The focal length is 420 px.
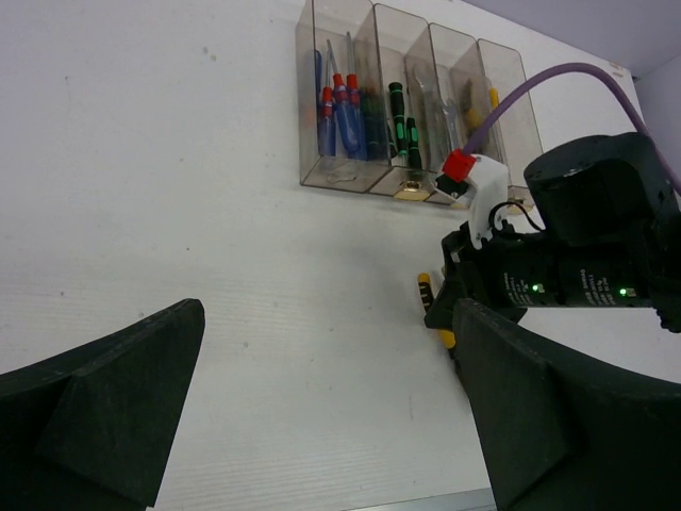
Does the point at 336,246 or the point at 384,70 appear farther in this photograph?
the point at 384,70

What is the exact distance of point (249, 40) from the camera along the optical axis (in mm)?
466

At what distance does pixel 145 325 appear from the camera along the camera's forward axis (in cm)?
11.5

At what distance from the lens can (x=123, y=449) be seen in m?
0.10

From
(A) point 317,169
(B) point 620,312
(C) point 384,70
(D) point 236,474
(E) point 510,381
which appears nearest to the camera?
(E) point 510,381

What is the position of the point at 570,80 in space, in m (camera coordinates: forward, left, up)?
(0.712, -0.395, 0.313)

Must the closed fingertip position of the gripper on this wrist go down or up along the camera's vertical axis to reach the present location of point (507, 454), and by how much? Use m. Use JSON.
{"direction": "down", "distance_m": 0.031}

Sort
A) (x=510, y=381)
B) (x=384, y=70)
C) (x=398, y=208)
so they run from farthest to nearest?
(x=384, y=70) → (x=398, y=208) → (x=510, y=381)

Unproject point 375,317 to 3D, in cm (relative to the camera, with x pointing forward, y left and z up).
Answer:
(43.6, -3.4, -5.9)

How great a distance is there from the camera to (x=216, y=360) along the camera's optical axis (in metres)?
0.36

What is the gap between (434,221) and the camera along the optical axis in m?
0.50

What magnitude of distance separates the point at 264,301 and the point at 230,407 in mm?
98

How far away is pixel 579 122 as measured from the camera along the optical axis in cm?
68.9

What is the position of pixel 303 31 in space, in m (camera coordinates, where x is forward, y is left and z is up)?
(0.474, 0.045, 0.264)

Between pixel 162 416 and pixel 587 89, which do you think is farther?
pixel 587 89

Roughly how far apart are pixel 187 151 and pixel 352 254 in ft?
0.64

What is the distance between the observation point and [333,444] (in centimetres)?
38.3

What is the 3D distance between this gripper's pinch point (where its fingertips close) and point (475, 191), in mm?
215

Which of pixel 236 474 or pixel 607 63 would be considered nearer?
pixel 236 474

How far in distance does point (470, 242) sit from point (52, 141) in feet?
1.21

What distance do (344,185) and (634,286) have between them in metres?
0.28

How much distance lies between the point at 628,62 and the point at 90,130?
3.054 ft

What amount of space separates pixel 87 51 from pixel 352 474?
0.47 m

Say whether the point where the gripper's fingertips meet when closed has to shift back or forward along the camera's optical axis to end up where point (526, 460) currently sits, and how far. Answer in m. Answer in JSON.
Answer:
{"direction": "back", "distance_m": 0.059}

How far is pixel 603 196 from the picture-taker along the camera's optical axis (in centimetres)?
24.7

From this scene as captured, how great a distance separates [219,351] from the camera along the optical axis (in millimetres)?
365

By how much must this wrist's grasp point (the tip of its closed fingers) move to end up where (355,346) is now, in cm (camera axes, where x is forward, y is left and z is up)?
(26.9, -1.9, -6.9)
